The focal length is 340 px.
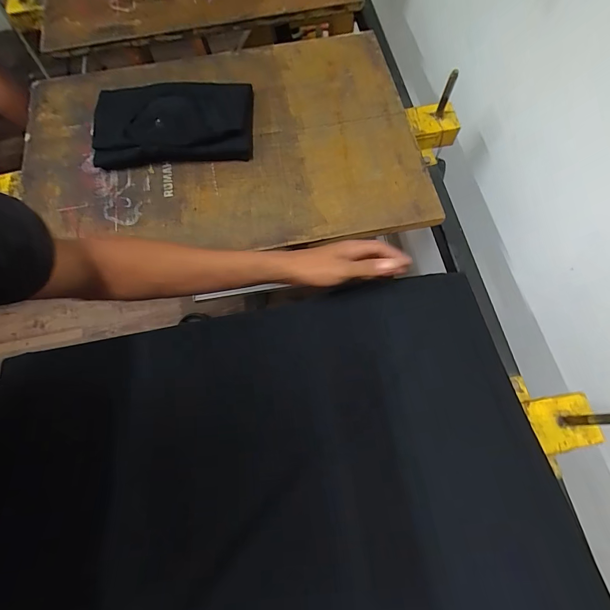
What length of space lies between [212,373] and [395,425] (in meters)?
0.23

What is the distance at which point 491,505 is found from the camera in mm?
372

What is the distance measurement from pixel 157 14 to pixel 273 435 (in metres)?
0.77

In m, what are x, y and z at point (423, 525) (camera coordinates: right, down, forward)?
(0.132, 0.246, 0.385)

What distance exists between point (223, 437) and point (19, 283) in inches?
10.54

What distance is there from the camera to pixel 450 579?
35.5cm

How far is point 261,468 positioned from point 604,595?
13.90 inches

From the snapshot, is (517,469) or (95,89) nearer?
(517,469)

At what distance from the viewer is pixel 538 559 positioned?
1.107 ft

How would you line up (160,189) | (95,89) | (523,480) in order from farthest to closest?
(95,89) > (160,189) > (523,480)

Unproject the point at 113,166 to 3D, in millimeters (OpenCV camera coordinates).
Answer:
(-296, -215, 534)

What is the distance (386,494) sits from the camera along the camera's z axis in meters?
0.40

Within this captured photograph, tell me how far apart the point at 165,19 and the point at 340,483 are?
31.90 inches

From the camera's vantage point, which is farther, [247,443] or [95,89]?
[95,89]

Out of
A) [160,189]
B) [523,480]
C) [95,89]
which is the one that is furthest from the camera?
[95,89]

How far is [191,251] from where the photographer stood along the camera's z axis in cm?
39.4

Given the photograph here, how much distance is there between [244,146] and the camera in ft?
1.65

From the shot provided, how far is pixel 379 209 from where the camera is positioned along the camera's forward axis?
19.16 inches

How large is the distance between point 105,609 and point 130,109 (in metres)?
0.65

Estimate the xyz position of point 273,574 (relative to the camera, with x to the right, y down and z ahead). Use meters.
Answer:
(-0.035, 0.298, 0.381)

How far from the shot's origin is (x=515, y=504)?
364mm

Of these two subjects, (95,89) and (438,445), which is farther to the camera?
(95,89)

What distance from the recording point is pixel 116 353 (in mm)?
441
